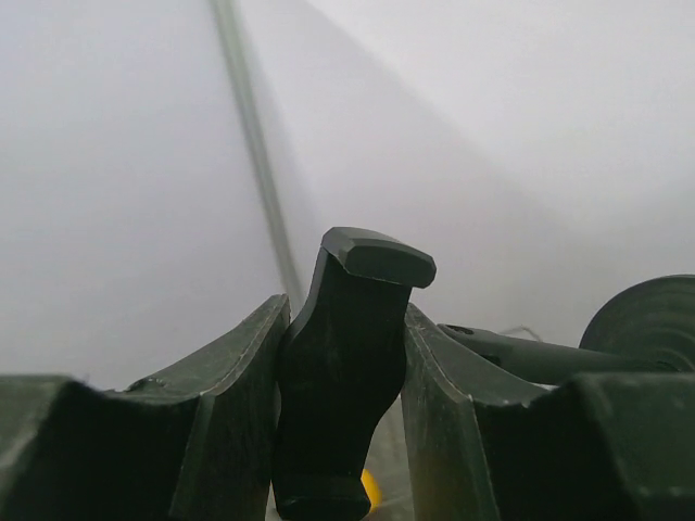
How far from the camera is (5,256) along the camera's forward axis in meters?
0.628

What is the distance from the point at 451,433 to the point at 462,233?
0.599 meters

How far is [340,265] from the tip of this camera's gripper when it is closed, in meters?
0.041

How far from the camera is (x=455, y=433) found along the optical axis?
2.88 inches

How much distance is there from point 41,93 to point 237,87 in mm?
278

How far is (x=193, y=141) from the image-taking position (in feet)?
2.486

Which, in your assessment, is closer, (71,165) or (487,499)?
(487,499)

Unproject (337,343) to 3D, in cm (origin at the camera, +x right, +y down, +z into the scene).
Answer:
(-0.3, 2.3, 11.5)

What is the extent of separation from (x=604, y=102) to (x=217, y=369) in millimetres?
526

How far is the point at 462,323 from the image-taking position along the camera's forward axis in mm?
722

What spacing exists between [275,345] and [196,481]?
60 mm

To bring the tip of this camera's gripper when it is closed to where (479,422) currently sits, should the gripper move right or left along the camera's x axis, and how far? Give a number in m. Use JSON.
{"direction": "right", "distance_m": 0.021}

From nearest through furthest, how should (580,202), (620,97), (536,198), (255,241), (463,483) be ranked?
(463,483)
(620,97)
(580,202)
(536,198)
(255,241)

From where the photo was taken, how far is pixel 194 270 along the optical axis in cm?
85.2

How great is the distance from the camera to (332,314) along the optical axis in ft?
0.371

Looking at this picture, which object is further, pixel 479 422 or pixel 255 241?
pixel 255 241

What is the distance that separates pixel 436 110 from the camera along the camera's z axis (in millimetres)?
593

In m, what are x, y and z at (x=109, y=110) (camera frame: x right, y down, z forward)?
(-0.380, -0.237, 0.667)

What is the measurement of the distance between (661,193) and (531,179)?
14.1 cm

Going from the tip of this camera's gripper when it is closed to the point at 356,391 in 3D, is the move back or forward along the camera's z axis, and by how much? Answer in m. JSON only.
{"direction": "back", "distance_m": 0.028}

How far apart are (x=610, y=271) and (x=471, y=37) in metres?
0.341

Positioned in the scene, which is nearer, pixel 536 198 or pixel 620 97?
pixel 620 97

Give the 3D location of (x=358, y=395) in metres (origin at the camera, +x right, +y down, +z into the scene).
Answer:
(0.003, 0.039, 0.122)

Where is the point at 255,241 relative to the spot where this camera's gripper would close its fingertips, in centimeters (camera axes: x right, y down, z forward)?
(-20.0, -5.8, 77.4)

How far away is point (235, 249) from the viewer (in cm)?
90.0

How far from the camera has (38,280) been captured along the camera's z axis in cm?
66.4

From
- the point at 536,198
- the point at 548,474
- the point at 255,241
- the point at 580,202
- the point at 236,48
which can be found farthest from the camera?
the point at 255,241
